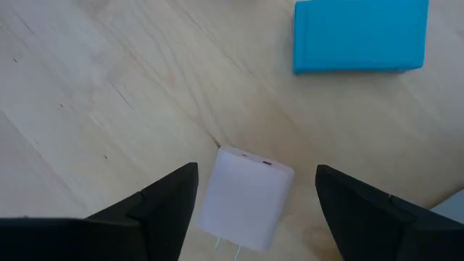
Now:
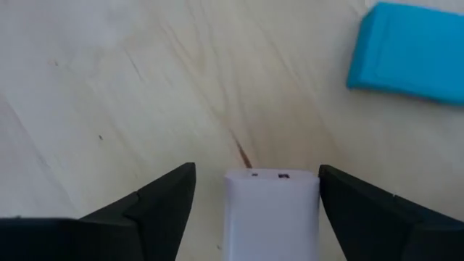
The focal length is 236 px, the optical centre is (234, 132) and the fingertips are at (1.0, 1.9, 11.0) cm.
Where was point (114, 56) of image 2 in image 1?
[104, 90]
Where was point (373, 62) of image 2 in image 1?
[304, 50]
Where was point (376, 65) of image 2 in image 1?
[309, 53]
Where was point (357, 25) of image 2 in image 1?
[290, 21]
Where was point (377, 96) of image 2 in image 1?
[321, 76]
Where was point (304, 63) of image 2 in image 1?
[253, 61]
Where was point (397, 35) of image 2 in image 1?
[318, 24]
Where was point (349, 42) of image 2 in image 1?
[286, 35]
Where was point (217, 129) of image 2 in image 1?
[195, 131]
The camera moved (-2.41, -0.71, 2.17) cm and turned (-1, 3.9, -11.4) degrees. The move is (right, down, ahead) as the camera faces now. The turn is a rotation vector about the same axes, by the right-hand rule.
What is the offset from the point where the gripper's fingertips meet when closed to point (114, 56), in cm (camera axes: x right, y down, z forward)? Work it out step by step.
Match in image 1: (104, 90)
Lens distortion: small
Without the rotation = (104, 90) rotated by (1, -3.9, 11.4) degrees = (94, 56)
Disparity in x = 94 - 114 = -20 px
Pixels from centre = 94 - 234 = -140 px
Depth = (focal length * move right - pixels from centre * move ahead) / disparity = (236 * (-2.41) - (-140) * 2.17) / (-20) = (-568.76 - (-303.8)) / (-20) = -264.96 / (-20) = 13.2 cm
Right of the camera = (x - centre x) * depth / focal length = (114 - 234) * 13.2 / 236 = -6.7 cm
Down from the camera = (y - centre y) * depth / focal length = (56 - 132) * 13.2 / 236 = -4.3 cm
Offset = (right, down, depth) - fingertips = (-6.7, -4.3, 13.2) - (1.0, 1.9, 11.0) = (-7.7, -6.2, 2.2) cm
Between the fingers? no
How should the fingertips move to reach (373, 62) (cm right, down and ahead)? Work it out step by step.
Match in image 1: (304, 50)
Lens distortion: small
Without the rotation = (304, 50) rotated by (1, -3.9, 11.4) degrees = (302, 61)
Disparity in x = 302 - 373 = -71 px
Pixels from centre = 302 - 234 = 68 px
Depth = (focal length * move right - pixels from centre * move ahead) / disparity = (236 * (-2.41) - 68 * 2.17) / (-71) = (-568.76 - 147.56) / (-71) = -716.32 / (-71) = 10.1 cm
Right of the camera = (x - centre x) * depth / focal length = (373 - 234) * 10.1 / 236 = 5.9 cm
Down from the camera = (y - centre y) * depth / focal length = (62 - 132) * 10.1 / 236 = -3.0 cm
Offset = (right, down, depth) - fingertips = (5.9, -3.0, 10.1) - (1.0, 1.9, 11.0) = (4.9, -4.9, -0.9) cm
Between the fingers? no
